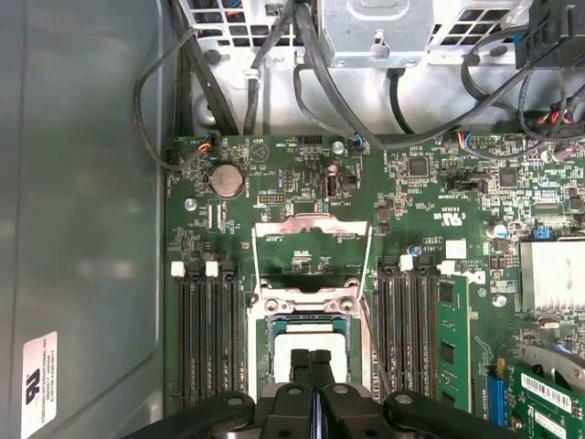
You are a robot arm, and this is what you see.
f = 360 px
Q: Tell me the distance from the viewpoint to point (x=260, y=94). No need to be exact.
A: 0.25 m
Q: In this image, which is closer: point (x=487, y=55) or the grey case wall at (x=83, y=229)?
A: the grey case wall at (x=83, y=229)
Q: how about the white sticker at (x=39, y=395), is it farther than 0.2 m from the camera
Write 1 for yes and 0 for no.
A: 0
